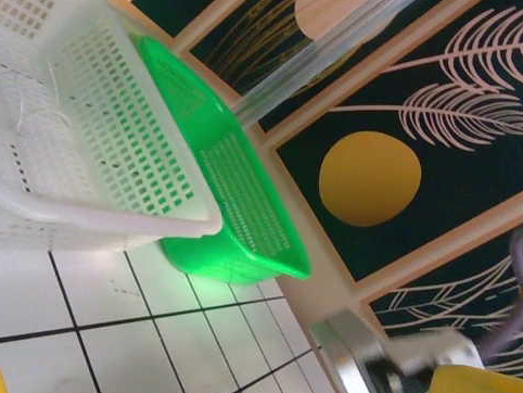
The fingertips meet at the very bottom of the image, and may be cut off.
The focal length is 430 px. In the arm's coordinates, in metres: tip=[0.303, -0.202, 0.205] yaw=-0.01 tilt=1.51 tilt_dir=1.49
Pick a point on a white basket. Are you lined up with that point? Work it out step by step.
White basket: at (41, 140)
Spot straight below the gripper: below the image
Offset right in the image ≈ -0.055 m
Offset up in the image ≈ 0.348 m
Image right, in the arm's axes = (cos(yaw), sin(yaw)) = (cos(-0.01), sin(-0.01)) = (1.000, -0.010)
Image up, in the arm's axes = (-sin(yaw), cos(yaw)) = (0.010, 1.000)
Move = offset right × image right + offset up × image up = -0.055 × (1.000, -0.010) + 0.348 × (0.010, 1.000) = (-0.052, 0.349) m
Goal = tip + move = (0.303, -0.202) + (-0.052, 0.349) = (0.251, 0.147) m
Distance to move = √((-0.052)² + 0.349²) = 0.353 m
Lined up (within 0.02 m)? 0.353 ≥ 0.02, so no
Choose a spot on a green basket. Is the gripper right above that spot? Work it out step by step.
Green basket: at (217, 256)
Spot straight below the gripper: below the image
Offset right in the image ≈ 0.155 m
Offset up in the image ≈ 0.325 m
Image right, in the arm's axes = (cos(yaw), sin(yaw)) = (cos(-0.01), sin(-0.01)) = (1.000, -0.010)
Image up, in the arm's axes = (-sin(yaw), cos(yaw)) = (0.010, 1.000)
Move = offset right × image right + offset up × image up = 0.155 × (1.000, -0.010) + 0.325 × (0.010, 1.000) = (0.158, 0.323) m
Goal = tip + move = (0.303, -0.202) + (0.158, 0.323) = (0.461, 0.121) m
Distance to move = √(0.158² + 0.323²) = 0.360 m
Lined up (within 0.02 m)? 0.360 ≥ 0.02, so no
